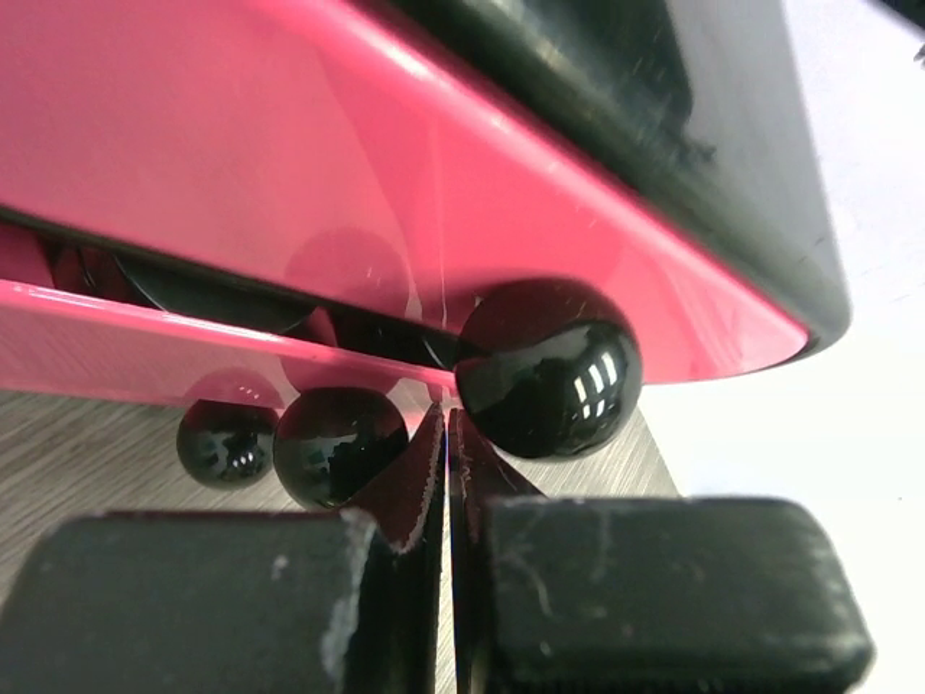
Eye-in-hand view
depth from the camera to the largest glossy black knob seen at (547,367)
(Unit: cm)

8.3 centimeters.

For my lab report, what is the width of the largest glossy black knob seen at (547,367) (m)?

0.029 meters.

